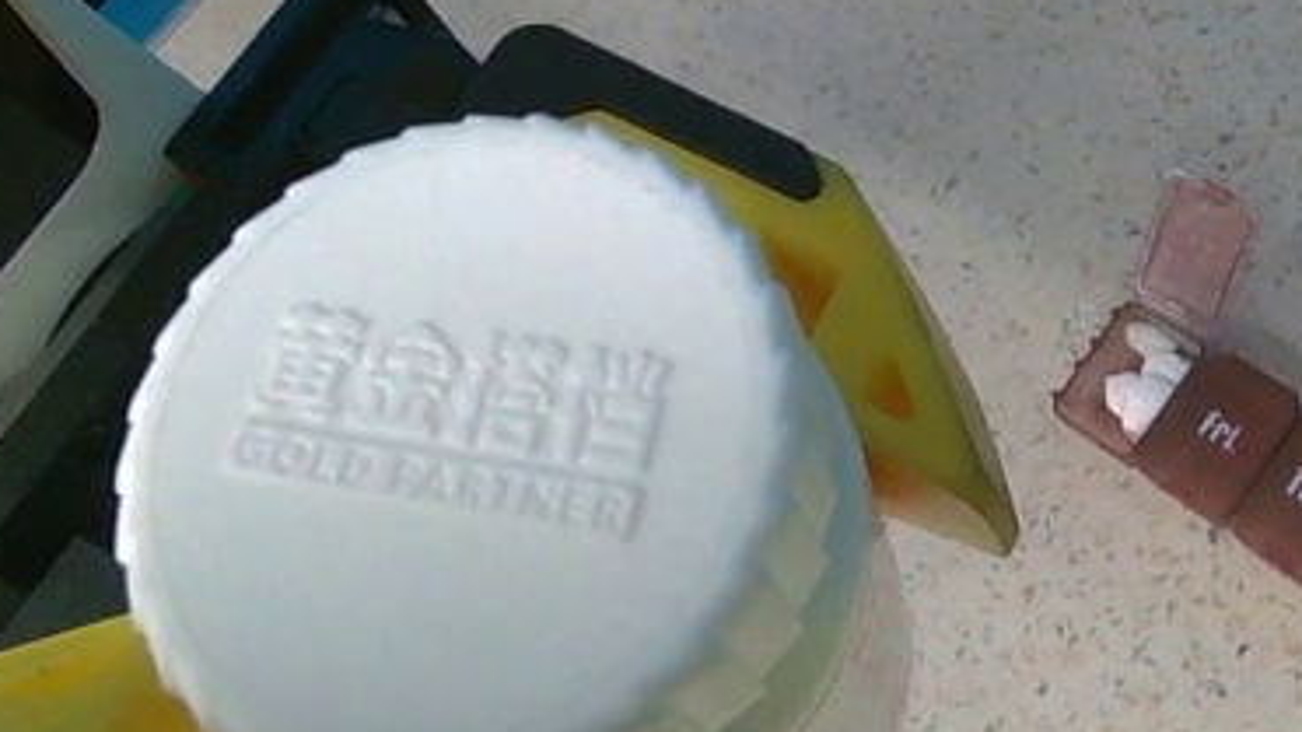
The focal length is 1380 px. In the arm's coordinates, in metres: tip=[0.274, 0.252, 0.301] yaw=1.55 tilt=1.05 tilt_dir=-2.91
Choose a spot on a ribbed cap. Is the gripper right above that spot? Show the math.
Ribbed cap: at (502, 485)
Where the gripper would land: (784, 674)
Error right in the picture ≈ -0.006 m
Error up in the picture ≈ 0.006 m
Picture right, in the arm's axes = (cos(yaw), sin(yaw)) = (cos(1.55), sin(1.55)) = (0.021, 1.000)
Picture up, in the arm's axes = (-sin(yaw), cos(yaw)) = (-1.000, 0.021)
Move = error right · picture right + error up · picture up = -0.006 · (0.021, 1.000) + 0.006 · (-1.000, 0.021) = (-0.006, -0.006) m
Goal = tip + move = (0.274, 0.252) + (-0.006, -0.006) = (0.268, 0.246) m
Length of the move = √((-0.006)² + (-0.006)²) = 0.008 m
Lined up (within 0.02 m)? 0.008 < 0.02, so yes
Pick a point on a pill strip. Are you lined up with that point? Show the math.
Pill strip: at (1286, 485)
Where the gripper would land: (784, 674)
Error right in the picture ≈ 0.021 m
Error up in the picture ≈ 0.088 m
Picture right, in the arm's axes = (cos(yaw), sin(yaw)) = (cos(1.55), sin(1.55)) = (0.021, 1.000)
Picture up, in the arm's axes = (-sin(yaw), cos(yaw)) = (-1.000, 0.021)
Move = error right · picture right + error up · picture up = 0.021 · (0.021, 1.000) + 0.088 · (-1.000, 0.021) = (-0.088, 0.023) m
Goal = tip + move = (0.274, 0.252) + (-0.088, 0.023) = (0.186, 0.275) m
Length of the move = √((-0.088)² + 0.023²) = 0.091 m
Lined up (within 0.02 m)? 0.091 ≥ 0.02, so no
